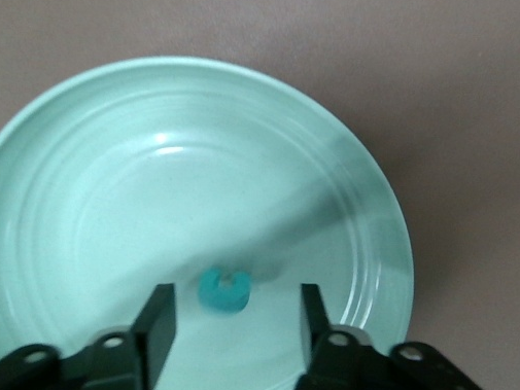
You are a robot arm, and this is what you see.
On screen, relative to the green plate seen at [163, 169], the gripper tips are lower.
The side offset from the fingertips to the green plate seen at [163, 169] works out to 3.5 centimeters to the left.
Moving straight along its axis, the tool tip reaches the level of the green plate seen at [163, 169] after 2.3 centimeters.
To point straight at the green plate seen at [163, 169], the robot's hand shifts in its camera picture up.
